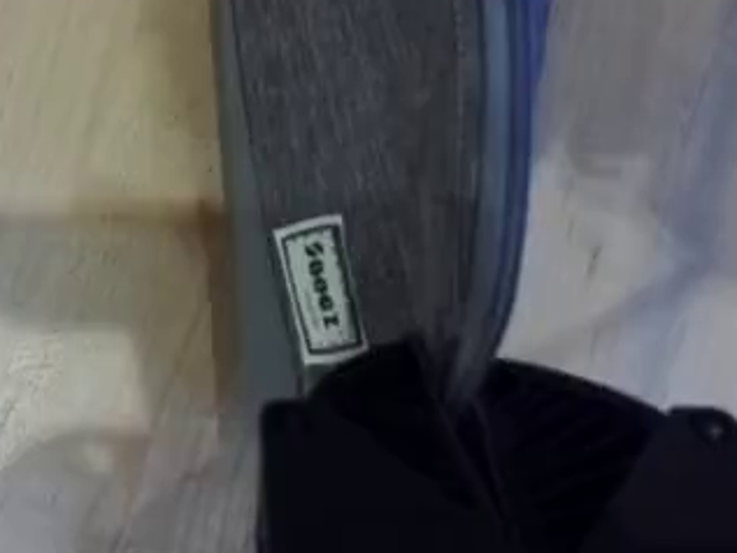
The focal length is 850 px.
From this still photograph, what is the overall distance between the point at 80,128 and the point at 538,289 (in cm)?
15.6

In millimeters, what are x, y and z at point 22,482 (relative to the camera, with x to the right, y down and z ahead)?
(-99, 59, 230)

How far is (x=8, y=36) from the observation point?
24.5 centimetres

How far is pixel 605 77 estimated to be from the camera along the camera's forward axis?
0.31 meters

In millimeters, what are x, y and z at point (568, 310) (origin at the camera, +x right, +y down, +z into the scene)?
(65, 12, 293)

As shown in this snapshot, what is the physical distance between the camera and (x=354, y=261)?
0.20m

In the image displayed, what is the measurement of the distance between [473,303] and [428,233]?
0.02 meters

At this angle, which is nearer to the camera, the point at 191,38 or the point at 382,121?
the point at 382,121

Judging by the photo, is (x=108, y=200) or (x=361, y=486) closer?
(x=361, y=486)

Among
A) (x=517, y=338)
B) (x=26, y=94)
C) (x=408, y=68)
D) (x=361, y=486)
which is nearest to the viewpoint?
(x=361, y=486)

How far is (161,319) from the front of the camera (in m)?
0.25

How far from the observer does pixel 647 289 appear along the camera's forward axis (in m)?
0.30

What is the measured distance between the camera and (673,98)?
31.5cm

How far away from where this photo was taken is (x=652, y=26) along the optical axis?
1.037 feet

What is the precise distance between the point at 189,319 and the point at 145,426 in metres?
0.04

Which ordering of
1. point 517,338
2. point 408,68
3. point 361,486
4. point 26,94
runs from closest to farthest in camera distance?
1. point 361,486
2. point 408,68
3. point 26,94
4. point 517,338

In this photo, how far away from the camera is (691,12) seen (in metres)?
0.32

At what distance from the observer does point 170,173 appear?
256 mm

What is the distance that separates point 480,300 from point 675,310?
0.15m

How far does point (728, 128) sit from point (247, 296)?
18.3 centimetres

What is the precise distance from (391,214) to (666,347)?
146 millimetres

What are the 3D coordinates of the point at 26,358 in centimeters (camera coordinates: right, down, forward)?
(-9.9, 2.4, 23.5)

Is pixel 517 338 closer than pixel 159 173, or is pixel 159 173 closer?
pixel 159 173
